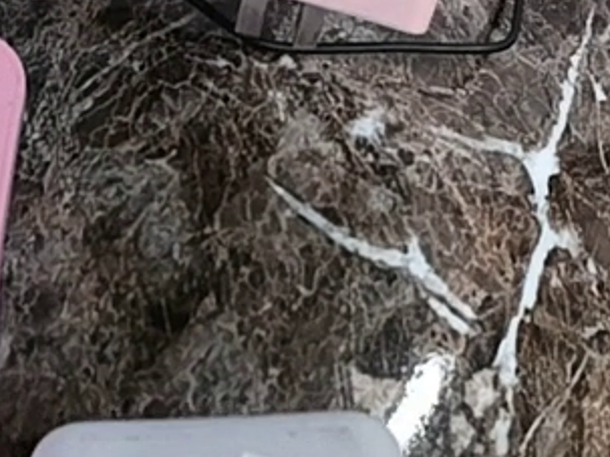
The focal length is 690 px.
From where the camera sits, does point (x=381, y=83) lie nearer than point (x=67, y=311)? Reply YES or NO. NO.
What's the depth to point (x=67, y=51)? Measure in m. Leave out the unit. 0.180
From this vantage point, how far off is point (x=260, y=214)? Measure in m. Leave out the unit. 0.184
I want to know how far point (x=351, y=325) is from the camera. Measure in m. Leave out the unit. 0.182
